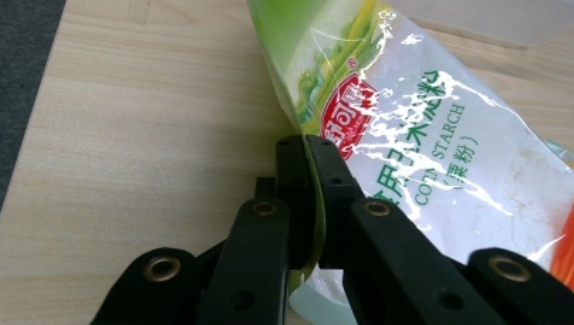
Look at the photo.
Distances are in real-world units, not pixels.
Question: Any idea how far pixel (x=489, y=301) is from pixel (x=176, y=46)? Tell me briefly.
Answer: 161 millimeters or so.

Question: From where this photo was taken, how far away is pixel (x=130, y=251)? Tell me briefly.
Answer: It's roughly 114 millimeters from the lens.

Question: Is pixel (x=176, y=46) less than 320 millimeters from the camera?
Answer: Yes

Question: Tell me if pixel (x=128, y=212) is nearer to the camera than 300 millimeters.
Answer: Yes

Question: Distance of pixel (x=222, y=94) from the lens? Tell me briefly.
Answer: The depth is 154 millimeters.

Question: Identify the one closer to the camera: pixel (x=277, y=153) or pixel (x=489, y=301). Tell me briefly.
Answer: Pixel (x=489, y=301), it seems.

